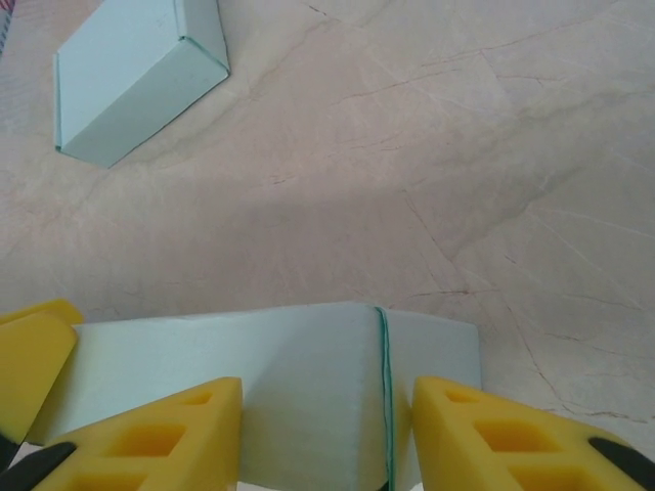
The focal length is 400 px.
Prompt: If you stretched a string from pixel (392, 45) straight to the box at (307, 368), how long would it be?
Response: 8 in

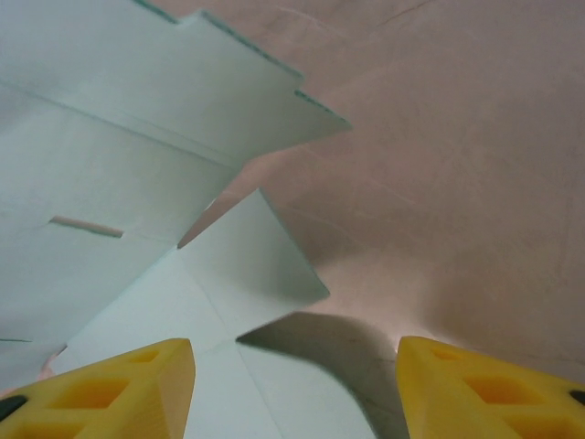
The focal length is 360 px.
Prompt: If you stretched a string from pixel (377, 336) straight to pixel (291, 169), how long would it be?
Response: 2 in

